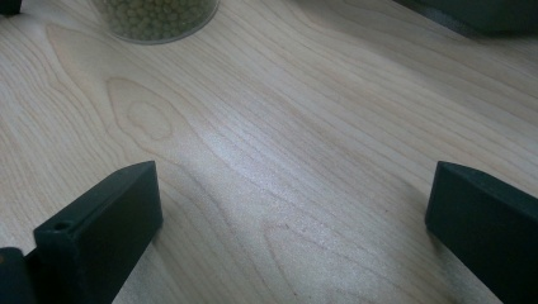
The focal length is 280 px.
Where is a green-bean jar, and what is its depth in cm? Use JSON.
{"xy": [145, 22], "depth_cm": 10.8}
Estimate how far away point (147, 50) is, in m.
0.114
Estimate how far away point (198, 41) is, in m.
0.117
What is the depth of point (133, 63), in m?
0.111
